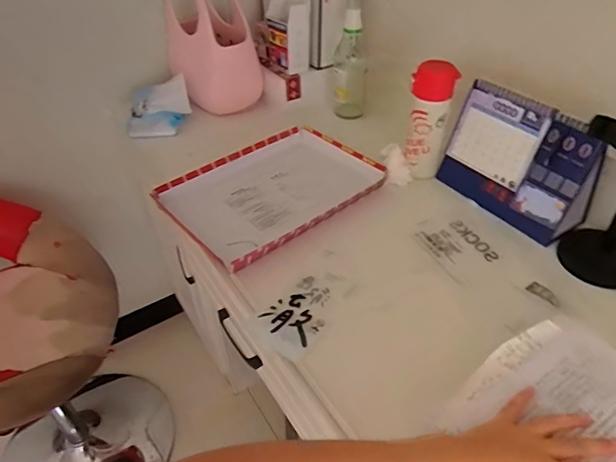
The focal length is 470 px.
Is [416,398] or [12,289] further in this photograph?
[12,289]

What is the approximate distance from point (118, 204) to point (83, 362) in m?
0.464

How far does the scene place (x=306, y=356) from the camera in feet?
1.902

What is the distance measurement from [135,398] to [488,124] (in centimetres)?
121.1

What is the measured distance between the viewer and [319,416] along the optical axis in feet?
1.886

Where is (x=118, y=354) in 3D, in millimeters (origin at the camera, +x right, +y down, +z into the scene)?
(-574, 375, 1426)

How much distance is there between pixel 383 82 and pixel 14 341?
855 mm

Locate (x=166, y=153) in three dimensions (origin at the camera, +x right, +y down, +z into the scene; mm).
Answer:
(-308, -168, 1020)

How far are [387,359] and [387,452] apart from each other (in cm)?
18.7

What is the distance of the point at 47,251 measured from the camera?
98.1 centimetres

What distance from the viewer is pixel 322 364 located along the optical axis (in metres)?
0.577

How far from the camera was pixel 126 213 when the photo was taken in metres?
1.184

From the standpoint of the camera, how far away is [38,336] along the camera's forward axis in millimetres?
851

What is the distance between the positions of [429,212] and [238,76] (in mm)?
537

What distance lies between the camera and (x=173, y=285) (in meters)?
1.333

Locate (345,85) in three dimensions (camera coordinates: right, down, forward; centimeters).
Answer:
(7.7, -30.3, 97.6)

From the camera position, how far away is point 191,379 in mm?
1389

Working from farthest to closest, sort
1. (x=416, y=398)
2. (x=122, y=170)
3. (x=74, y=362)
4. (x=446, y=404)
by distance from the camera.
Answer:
(x=122, y=170)
(x=74, y=362)
(x=416, y=398)
(x=446, y=404)

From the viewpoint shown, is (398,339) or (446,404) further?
(398,339)

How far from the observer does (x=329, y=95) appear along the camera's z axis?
3.245ft

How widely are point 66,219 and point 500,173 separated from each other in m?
1.023

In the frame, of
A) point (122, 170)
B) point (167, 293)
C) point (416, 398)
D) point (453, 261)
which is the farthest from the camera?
point (167, 293)

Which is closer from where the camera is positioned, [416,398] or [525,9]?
[416,398]
